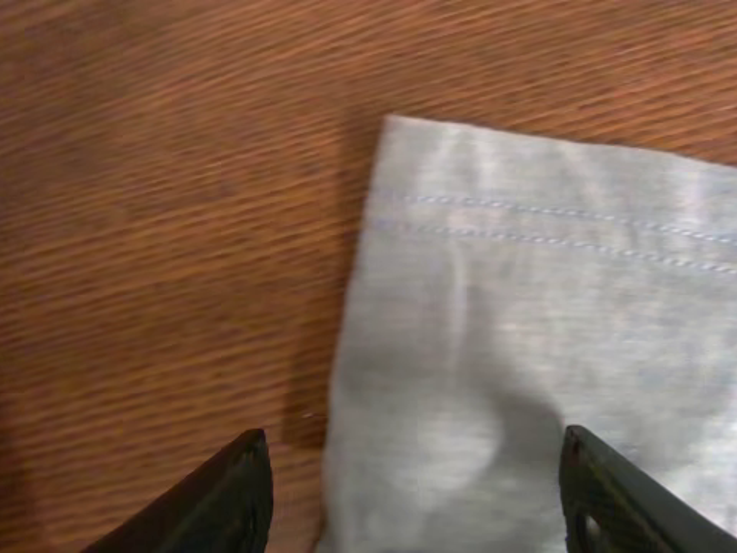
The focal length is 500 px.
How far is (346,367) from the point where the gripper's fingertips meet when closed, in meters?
0.023

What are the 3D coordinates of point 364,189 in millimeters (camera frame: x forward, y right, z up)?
(107, -1, 19)

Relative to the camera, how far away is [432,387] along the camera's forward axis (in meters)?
0.103

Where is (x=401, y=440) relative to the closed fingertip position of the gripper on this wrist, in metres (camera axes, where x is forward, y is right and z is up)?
(0.009, -0.002, 0.000)

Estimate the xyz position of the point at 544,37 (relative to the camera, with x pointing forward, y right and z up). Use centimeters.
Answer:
(10.1, 3.7, 5.0)

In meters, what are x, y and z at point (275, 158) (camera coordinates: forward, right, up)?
(0.112, -0.020, 0.026)

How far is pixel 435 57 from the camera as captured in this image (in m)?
0.106

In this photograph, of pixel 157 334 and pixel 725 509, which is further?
pixel 157 334

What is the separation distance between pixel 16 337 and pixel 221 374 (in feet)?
0.165

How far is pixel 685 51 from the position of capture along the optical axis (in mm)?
95

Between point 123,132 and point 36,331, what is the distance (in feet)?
0.162

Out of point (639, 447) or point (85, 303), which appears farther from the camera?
point (85, 303)

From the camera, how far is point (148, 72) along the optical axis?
4.67 inches

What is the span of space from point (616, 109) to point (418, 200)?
1.76 inches

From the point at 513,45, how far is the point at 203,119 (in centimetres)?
7.0

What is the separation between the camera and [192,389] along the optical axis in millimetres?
113

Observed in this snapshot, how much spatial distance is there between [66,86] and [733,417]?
0.162 m

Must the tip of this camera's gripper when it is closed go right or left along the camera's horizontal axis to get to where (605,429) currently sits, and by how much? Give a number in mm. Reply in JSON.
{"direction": "right", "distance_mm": 39}

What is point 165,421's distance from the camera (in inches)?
4.49

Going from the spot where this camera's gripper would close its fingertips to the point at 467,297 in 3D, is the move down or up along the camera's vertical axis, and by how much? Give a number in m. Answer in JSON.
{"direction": "up", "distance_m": 0.030}

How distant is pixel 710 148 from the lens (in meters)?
0.093

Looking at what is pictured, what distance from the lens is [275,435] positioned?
0.109 meters

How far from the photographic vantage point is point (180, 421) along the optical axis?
0.372 ft

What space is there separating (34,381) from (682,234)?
0.145m

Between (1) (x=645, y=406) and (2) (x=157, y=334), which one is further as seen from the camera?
(2) (x=157, y=334)
